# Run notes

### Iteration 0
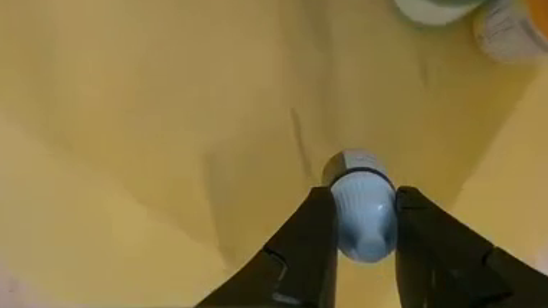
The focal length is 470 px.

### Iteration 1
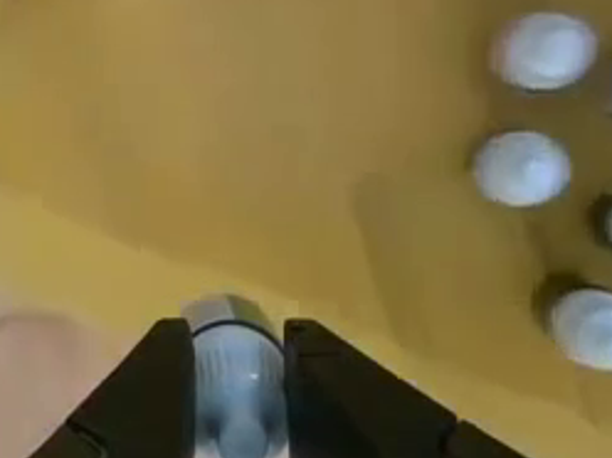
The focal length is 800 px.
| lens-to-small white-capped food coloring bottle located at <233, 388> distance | 100mm |
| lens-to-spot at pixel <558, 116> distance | 230mm |
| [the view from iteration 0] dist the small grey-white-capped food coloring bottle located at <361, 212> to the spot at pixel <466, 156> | 101mm |
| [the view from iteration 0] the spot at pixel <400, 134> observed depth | 187mm |
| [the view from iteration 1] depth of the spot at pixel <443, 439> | 76mm |
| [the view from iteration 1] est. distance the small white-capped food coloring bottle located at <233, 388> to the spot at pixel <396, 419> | 27mm |
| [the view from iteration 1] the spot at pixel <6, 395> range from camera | 247mm |
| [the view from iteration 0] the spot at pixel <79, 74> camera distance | 213mm |
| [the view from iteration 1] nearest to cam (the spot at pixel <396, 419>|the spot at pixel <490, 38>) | the spot at pixel <396, 419> |
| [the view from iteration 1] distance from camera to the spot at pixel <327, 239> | 237mm |
